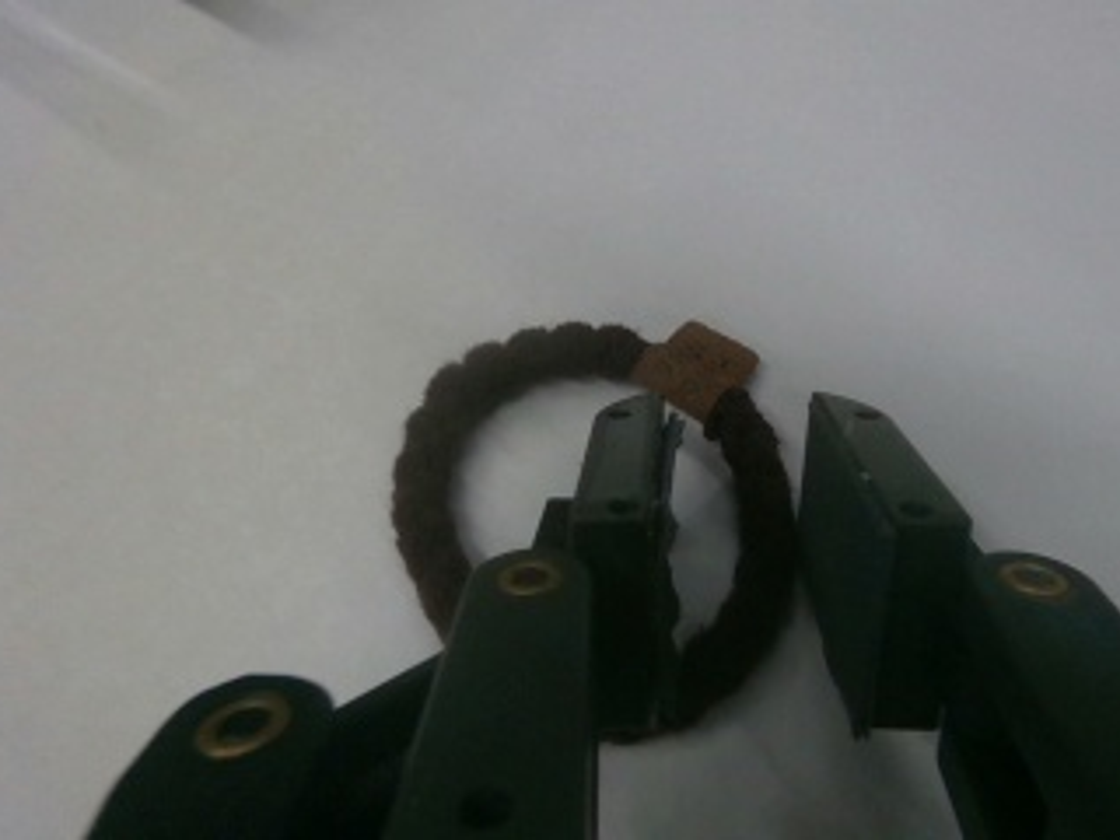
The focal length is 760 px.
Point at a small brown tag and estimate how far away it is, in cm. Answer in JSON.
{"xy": [691, 369], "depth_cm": 12.3}
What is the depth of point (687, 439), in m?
0.122
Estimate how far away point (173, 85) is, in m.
0.170
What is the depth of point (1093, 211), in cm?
13.7
